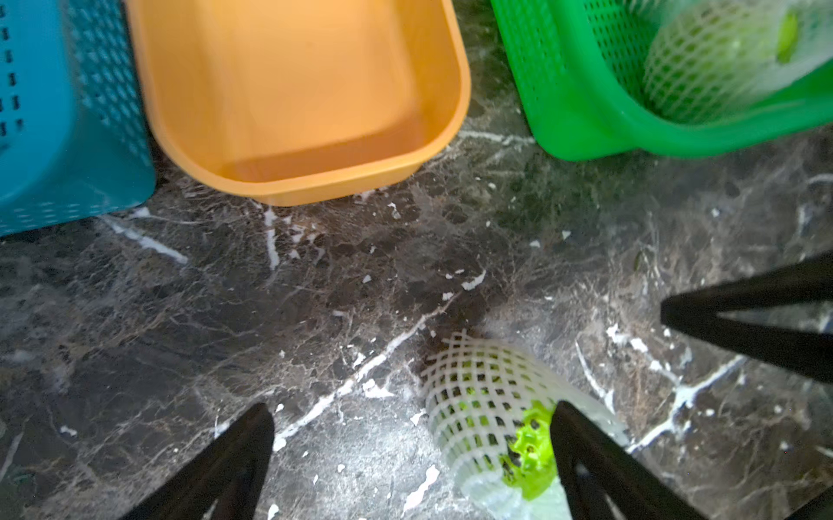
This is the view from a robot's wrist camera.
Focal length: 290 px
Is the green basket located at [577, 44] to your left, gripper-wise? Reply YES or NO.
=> NO
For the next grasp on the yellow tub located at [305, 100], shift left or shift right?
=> left
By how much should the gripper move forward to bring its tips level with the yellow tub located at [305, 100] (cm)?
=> 17 centimetres
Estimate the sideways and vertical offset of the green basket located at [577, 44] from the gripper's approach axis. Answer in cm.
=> right 8 centimetres / up 11 centimetres
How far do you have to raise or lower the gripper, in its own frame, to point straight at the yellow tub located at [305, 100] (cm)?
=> up 8 centimetres
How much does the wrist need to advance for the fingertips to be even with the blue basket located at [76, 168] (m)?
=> 0.06 metres
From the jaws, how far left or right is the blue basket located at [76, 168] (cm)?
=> left 13 centimetres
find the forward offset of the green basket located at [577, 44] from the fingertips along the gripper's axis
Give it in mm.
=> 103 millimetres
